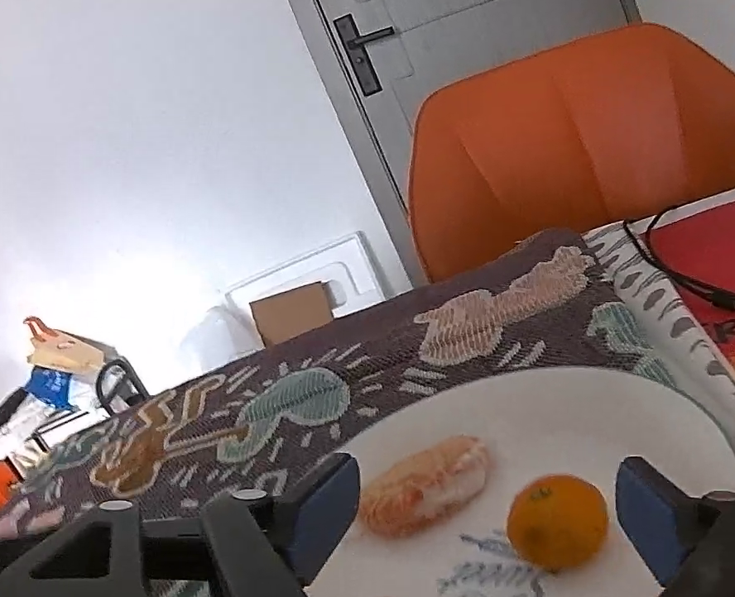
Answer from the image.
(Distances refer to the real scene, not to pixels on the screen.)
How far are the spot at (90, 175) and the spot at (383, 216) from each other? 0.94m
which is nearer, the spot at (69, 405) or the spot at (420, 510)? the spot at (420, 510)
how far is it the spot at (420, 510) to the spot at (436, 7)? 1.56m
